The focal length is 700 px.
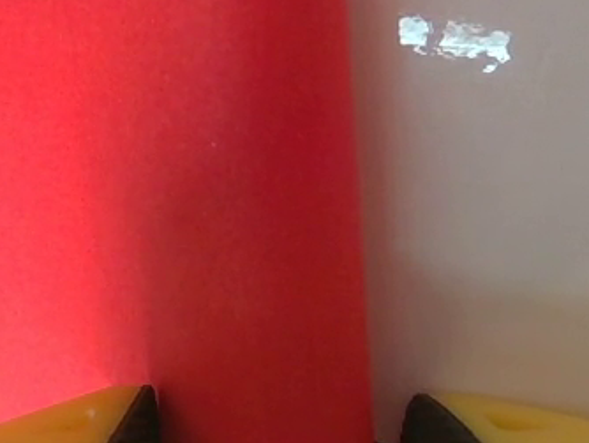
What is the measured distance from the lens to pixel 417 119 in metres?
0.080

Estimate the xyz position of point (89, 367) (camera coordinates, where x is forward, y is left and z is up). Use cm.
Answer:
(10.0, 2.9, -2.1)

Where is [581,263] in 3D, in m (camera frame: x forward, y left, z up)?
(0.078, -0.032, -0.005)

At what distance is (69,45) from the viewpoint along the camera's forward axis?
85 mm

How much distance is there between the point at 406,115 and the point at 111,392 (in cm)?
4.9

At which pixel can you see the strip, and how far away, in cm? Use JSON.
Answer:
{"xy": [104, 83], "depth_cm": 8.2}

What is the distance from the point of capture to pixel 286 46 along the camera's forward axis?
0.071 metres

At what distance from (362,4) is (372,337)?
1.63 inches

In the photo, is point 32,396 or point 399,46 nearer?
point 399,46

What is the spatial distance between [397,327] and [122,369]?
3.7 cm

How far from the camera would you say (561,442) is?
74mm

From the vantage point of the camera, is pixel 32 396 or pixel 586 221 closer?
pixel 586 221

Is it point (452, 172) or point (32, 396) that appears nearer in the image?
point (452, 172)

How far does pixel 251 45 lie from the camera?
0.071 meters

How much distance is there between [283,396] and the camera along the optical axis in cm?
8.2

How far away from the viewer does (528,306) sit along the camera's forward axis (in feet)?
0.268

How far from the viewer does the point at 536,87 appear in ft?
0.243

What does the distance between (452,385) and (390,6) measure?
0.152 feet
